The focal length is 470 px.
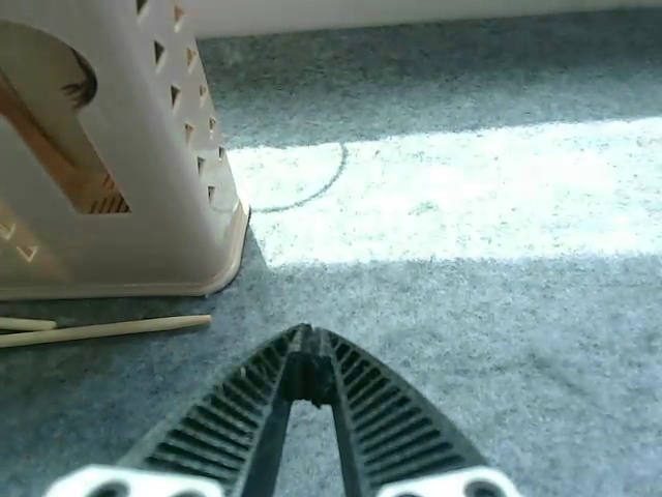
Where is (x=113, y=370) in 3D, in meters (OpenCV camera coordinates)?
(-0.100, 0.052, 0.203)

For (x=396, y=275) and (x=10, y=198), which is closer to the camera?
(x=10, y=198)

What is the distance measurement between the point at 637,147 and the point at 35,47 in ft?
1.000

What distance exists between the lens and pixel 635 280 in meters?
0.221

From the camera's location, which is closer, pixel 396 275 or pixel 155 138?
pixel 155 138

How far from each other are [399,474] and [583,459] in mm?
134

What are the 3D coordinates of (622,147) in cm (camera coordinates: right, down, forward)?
(16.9, -6.1, 28.3)

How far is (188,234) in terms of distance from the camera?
19.8 centimetres

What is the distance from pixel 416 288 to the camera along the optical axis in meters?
0.223

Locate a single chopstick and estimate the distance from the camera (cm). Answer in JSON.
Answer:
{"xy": [104, 329], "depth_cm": 21.1}

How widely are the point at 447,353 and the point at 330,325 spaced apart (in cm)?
5.3

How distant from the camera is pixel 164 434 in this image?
0.264 feet

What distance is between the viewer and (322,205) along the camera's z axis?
26.2 cm

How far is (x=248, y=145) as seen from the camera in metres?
0.300

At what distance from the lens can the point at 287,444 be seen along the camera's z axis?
180 mm

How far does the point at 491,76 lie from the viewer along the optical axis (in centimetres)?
33.8

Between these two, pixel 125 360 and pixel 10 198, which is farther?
pixel 125 360

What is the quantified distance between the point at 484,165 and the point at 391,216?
70mm
